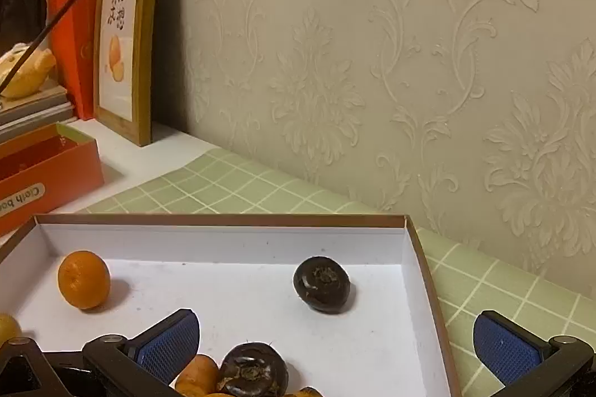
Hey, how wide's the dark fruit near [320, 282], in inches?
1.6 in
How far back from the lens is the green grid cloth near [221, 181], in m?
0.462 m
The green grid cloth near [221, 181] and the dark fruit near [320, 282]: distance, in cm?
23.5 cm
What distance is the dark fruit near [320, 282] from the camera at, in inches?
10.9 in
